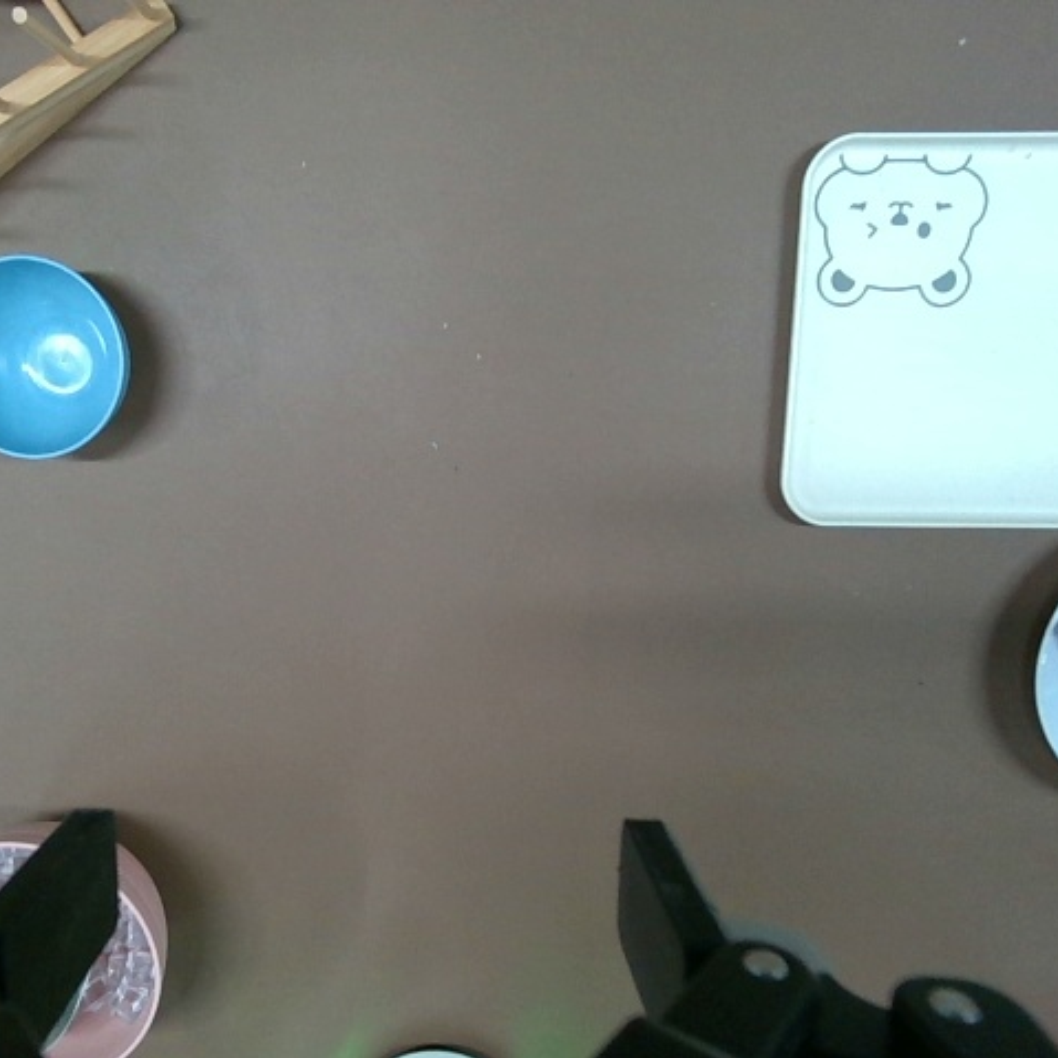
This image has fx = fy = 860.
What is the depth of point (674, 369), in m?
0.610
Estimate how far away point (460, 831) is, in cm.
67.4
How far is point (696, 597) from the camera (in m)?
0.636
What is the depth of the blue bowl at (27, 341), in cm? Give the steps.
Actual size ~ 13.6 cm
Edge pixels: (29, 257), (29, 458)
Size in pixels = 458 - 257 = 201 px
Depth = focal length * actual size / size in pixels = 860 * 13.6 / 201 = 58.2 cm
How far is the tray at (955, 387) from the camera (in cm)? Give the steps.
Actual size ~ 26.6 cm
Edge pixels: (953, 135), (953, 524)
Size in pixels = 524 - 135 = 389 px
Depth = focal length * actual size / size in pixels = 860 * 26.6 / 389 = 58.8 cm
